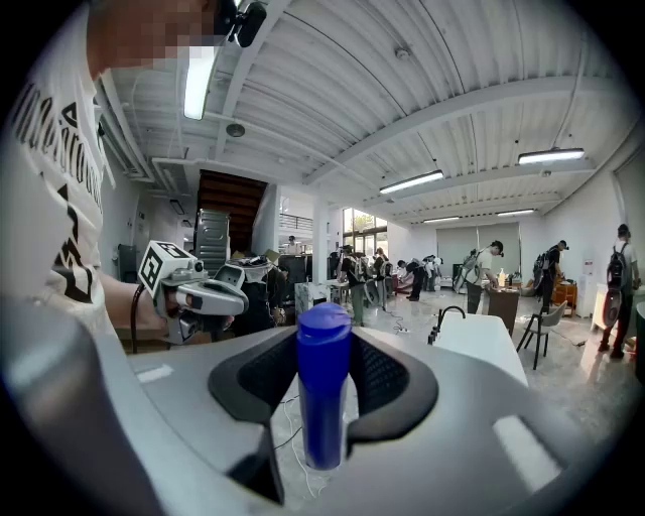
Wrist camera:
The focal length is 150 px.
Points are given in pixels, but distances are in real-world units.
d(pixel x=294, y=307, pixel x=332, y=198): 2.53 m
d(pixel x=323, y=195, pixel x=407, y=164): 1.80 m
d(pixel x=411, y=147, pixel x=333, y=293): 2.99 m
pixel x=340, y=219 distance from viewpoint: 5.44 m
distance camera to pixel x=323, y=195: 3.20 m
pixel x=407, y=164-to-pixel x=333, y=293 depth gap: 0.83 m
proximity winner pixel x=332, y=198 vs pixel x=294, y=307: pixel x=294, y=307
depth reading for pixel x=411, y=147: 1.83 m
